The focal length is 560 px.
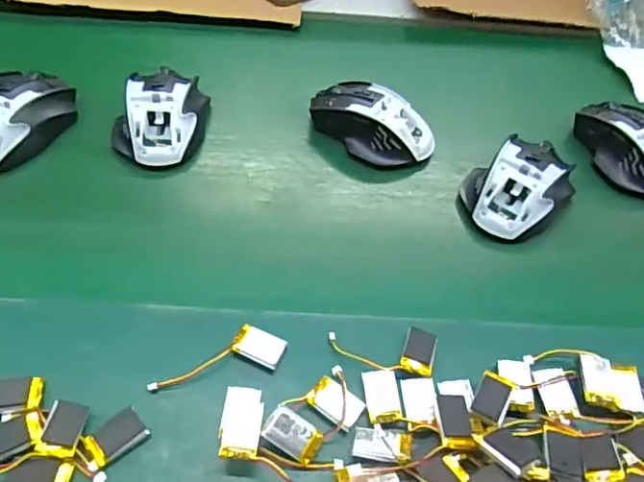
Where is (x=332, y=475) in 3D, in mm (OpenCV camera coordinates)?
(6, 132, 312)

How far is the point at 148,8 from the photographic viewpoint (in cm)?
61.5

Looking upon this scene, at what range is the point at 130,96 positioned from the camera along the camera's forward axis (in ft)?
1.53

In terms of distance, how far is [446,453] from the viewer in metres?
0.31

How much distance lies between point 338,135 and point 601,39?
35.3cm

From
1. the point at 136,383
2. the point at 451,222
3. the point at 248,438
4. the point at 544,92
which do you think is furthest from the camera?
the point at 544,92

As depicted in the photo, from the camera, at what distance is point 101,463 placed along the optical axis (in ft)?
1.00

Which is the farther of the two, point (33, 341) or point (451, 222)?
point (451, 222)

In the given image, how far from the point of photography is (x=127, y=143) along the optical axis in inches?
18.31

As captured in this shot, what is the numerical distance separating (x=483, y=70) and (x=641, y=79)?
0.20 m

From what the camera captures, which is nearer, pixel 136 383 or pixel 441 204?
pixel 136 383

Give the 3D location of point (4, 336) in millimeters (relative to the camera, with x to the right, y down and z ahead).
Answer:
(-202, 61, 354)

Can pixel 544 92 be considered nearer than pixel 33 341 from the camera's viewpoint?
No

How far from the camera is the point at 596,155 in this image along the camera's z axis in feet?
1.69

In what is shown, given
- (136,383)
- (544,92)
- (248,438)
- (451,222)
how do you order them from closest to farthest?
(248,438), (136,383), (451,222), (544,92)

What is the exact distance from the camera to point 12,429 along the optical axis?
0.31 meters

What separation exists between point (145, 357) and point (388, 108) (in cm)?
29.1

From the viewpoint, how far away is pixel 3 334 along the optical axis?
0.35m

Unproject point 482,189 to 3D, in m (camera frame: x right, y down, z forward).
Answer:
(0.129, -0.041, 0.449)

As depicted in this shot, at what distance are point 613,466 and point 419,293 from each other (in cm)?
20.6

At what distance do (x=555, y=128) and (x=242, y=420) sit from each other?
586 mm

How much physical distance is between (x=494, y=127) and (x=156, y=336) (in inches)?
23.40

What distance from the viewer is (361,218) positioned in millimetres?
459
